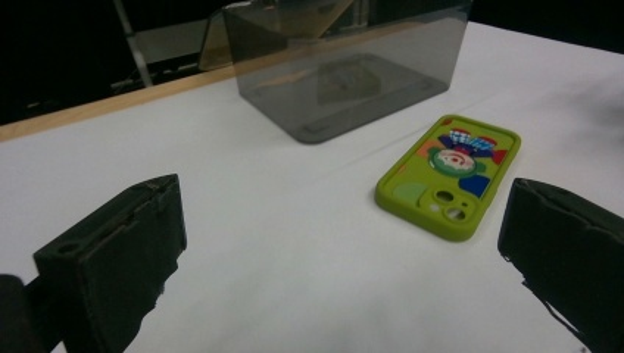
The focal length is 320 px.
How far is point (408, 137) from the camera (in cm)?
31.7
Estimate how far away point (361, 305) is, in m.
0.184
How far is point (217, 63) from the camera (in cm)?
46.5
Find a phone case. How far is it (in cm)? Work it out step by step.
Pixel: (439, 186)
Edges: (409, 149), (493, 194)
Apparent size = sqrt((493 - 409)^2 + (194 - 149)^2) = 95 px
True size ≈ 7.5 cm
Depth = focal length * true size / apparent size = 320 * 7.5 / 95 = 25.3 cm
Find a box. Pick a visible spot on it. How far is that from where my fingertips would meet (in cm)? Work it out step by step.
Where the fingertips would meet: pixel (339, 198), depth ≈ 11.4 cm
Box: pixel (339, 61), depth ≈ 27.0 cm
Forward = object depth - fingertip depth = 27.0 - 11.4 = 15.6 cm
Right of the fingertips ≈ 1.3 cm
Down from the fingertips ≈ -10.6 cm
Total distance = sqrt(forward^2 + right^2 + down^2) = sqrt(15.6^2 + 1.3^2 + (-10.6)^2) = 18.9 cm
